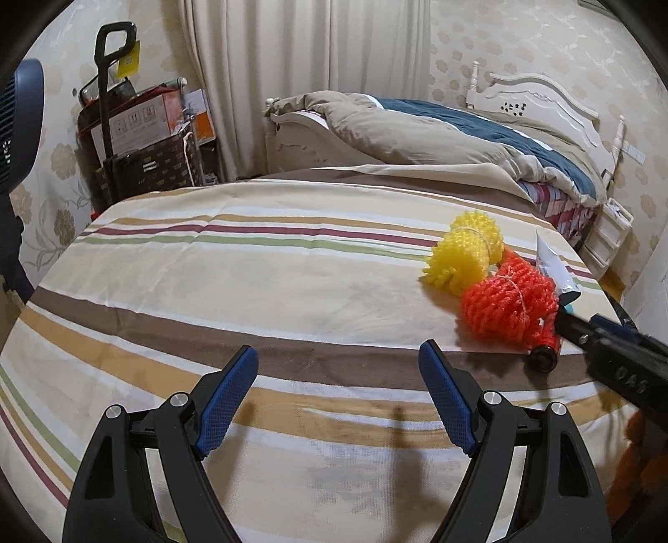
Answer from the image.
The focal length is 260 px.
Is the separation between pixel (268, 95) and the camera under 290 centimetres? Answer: yep
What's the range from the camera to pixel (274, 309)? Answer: 17 centimetres
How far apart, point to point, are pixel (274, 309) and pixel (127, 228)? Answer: 27 centimetres
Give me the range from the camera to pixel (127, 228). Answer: 26 centimetres
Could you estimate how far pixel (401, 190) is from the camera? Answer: 32 centimetres
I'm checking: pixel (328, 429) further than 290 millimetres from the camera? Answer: nope
